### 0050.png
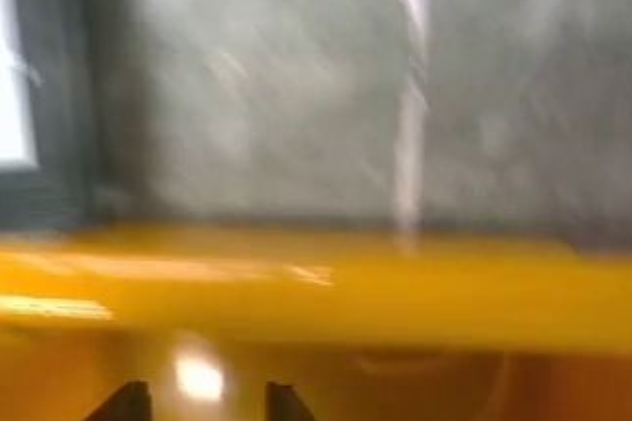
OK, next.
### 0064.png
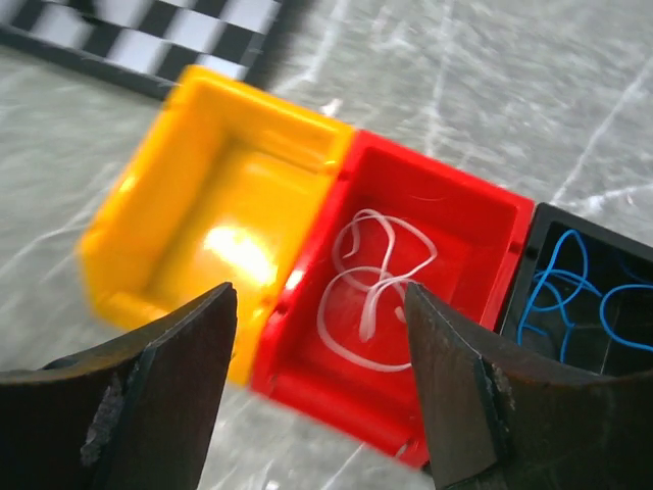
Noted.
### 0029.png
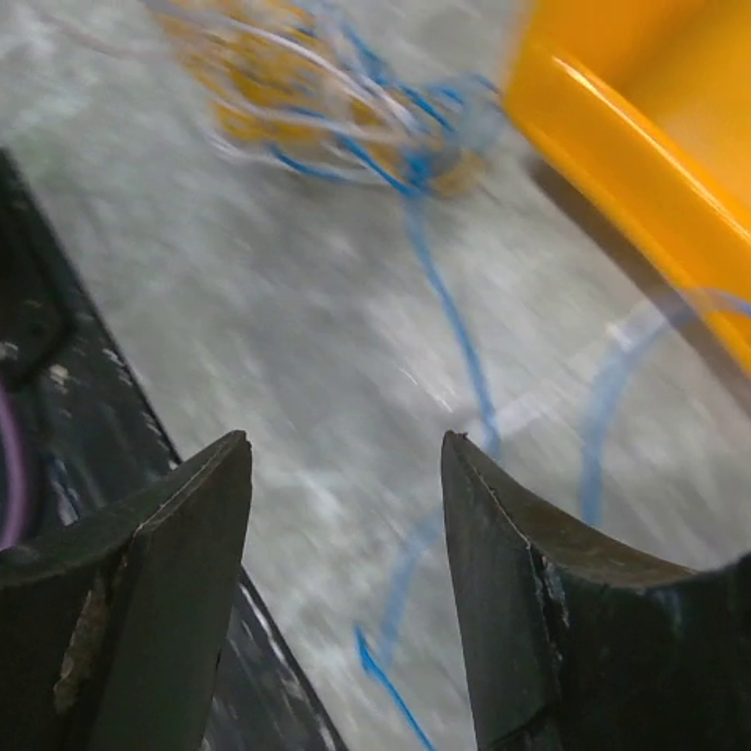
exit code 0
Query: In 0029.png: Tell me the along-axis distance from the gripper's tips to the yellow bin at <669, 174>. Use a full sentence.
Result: Only counting the approach direction, the yellow bin at <669, 174> is forward of the fingertip plane by 5.5 cm.
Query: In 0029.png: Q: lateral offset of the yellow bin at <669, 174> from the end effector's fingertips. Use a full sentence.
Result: To line the gripper up with the yellow bin at <669, 174>, it needs to move 8.0 cm to the right.
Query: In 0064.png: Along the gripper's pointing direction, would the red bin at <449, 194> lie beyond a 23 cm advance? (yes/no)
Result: No
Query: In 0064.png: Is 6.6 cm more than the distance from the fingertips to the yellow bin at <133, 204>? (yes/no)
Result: No
